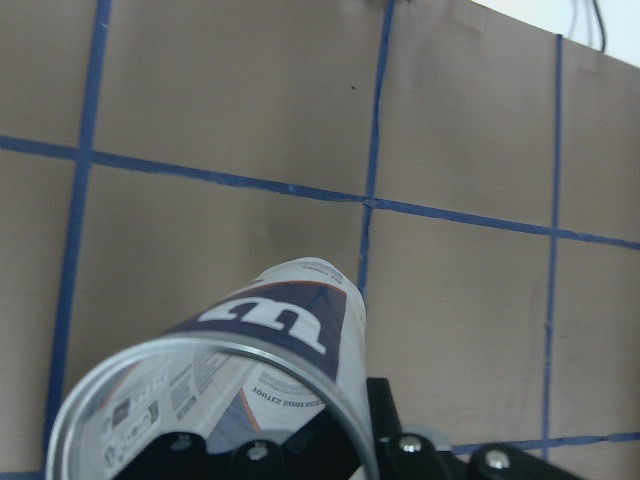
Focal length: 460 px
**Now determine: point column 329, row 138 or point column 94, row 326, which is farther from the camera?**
Point column 329, row 138.

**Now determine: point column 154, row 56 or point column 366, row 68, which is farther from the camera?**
Point column 366, row 68.

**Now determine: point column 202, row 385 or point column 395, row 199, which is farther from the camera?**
Point column 395, row 199.

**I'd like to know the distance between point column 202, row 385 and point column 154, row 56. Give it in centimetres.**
About 29 cm.

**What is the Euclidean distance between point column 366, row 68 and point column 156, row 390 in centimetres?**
About 37 cm.

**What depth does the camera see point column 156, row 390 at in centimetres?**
About 18 cm.

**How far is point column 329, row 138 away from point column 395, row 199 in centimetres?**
About 9 cm.

